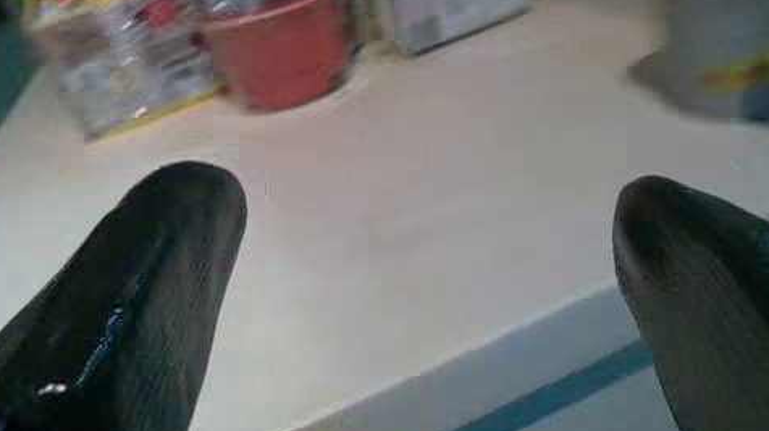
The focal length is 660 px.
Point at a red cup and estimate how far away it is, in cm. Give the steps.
Position in the image: (280, 55)
Edge pixels: (218, 72), (342, 34)
Size in the image = √((342 − 218)² + (72 − 34)²) = 130 px
Physical size ≈ 10.4 cm
Depth = focal length × physical size / size in the image = 660 × 10.4 / 130 = 52.8 cm
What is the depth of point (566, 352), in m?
0.255
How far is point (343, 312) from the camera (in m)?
0.276
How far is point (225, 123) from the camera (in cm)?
53.2
